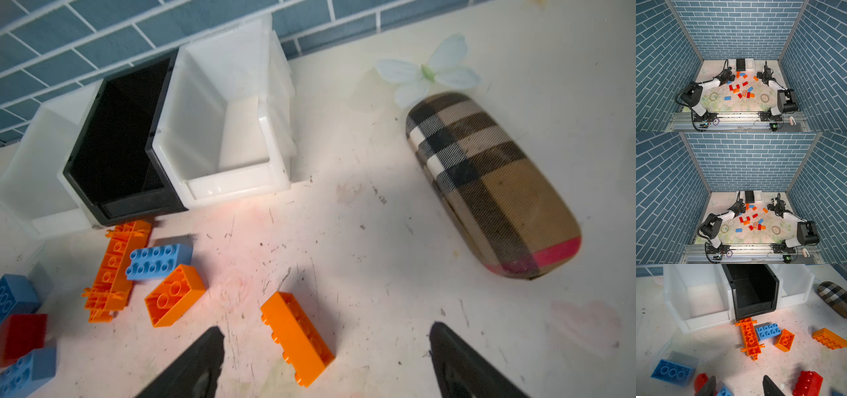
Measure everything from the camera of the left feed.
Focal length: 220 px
1. Which side would I find the white bin near 224,138 on relative to my fingers, left or right?
Left
2. How much should the hand move in the plane at right angles to the fingers to point right at the plaid case near 493,182?
Right 129 millimeters; up 27 millimeters
3. To line the hand up with the lone orange brick near 298,338, how far left or right, and how far up or down?
Left 18 millimeters; down 70 millimeters
4. Please estimate how far the white bin near 224,138 lies ahead of the gripper tips along its pointing axis.
251 millimeters
